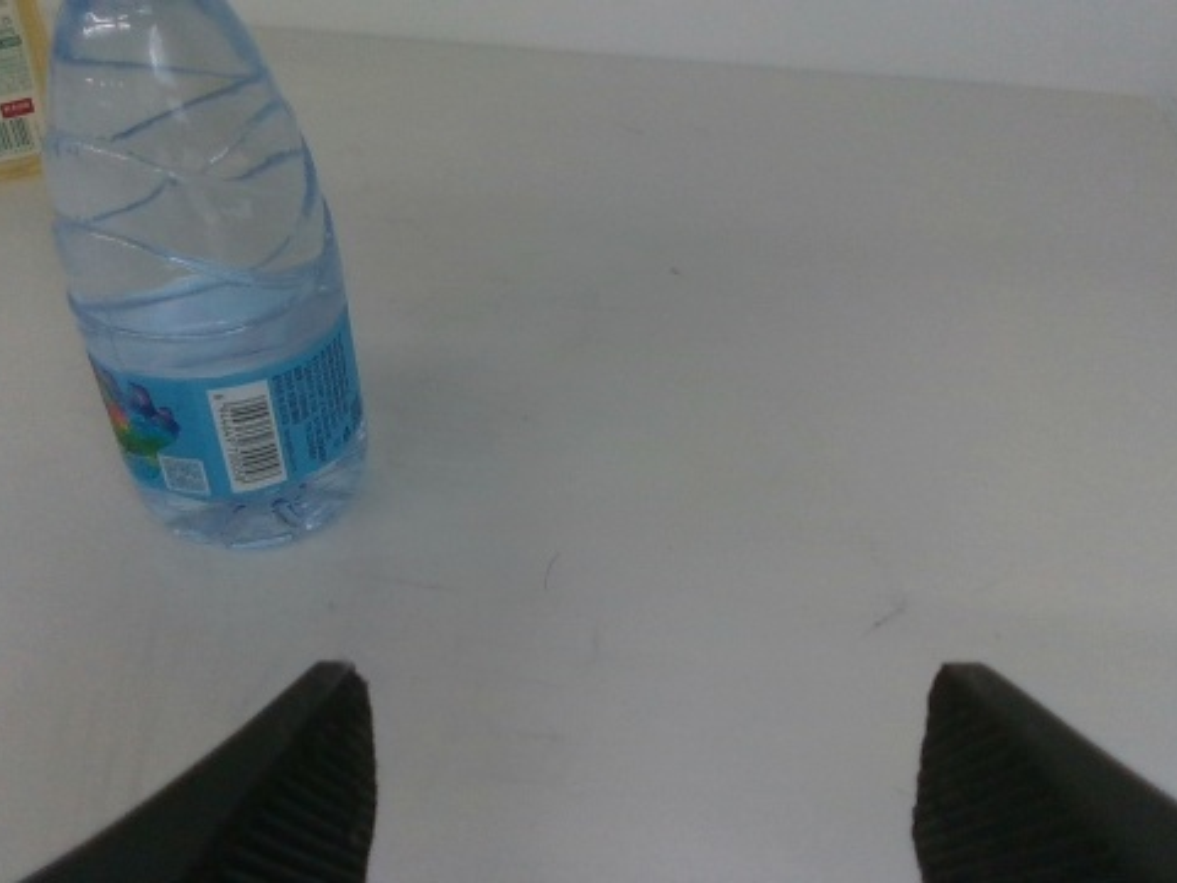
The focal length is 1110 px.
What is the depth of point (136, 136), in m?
0.229
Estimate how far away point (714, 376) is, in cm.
37.2
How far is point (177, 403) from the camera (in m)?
0.264
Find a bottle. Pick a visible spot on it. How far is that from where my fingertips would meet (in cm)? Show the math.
Where the fingertips would meet: pixel (648, 747), depth ≈ 11.9 cm
Bottle: pixel (194, 229), depth ≈ 24.0 cm
Forward = object depth - fingertip depth = 24.0 - 11.9 = 12.1 cm
Right of the fingertips ≈ -9.0 cm
Down from the fingertips ≈ -7.9 cm
Straight-line distance = √(forward² + right² + down²) = √(12.1² + (-9.0)² + (-7.9)²) = 17.0 cm
